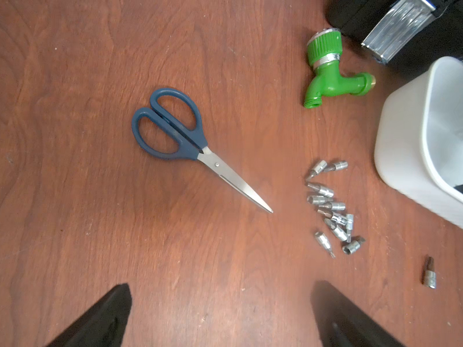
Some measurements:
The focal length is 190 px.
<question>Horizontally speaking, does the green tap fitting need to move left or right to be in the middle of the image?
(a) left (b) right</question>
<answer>(a) left</answer>
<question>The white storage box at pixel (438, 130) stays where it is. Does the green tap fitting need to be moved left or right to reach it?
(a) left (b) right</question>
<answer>(b) right</answer>
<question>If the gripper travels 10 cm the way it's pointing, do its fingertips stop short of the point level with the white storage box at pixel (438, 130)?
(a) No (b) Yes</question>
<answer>(b) Yes</answer>
